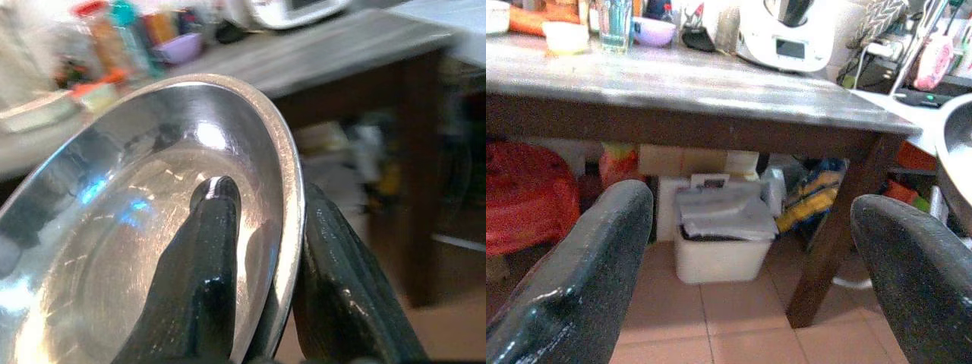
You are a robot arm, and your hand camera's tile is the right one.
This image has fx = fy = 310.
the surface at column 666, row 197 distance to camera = 1.059 meters
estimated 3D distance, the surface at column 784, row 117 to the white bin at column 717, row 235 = 0.516 meters
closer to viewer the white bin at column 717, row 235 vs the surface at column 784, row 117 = The surface at column 784, row 117
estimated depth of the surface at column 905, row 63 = 0.908 meters
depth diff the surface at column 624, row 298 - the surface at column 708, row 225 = -0.865 meters
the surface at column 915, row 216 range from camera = 0.078 meters
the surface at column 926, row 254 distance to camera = 0.067 meters
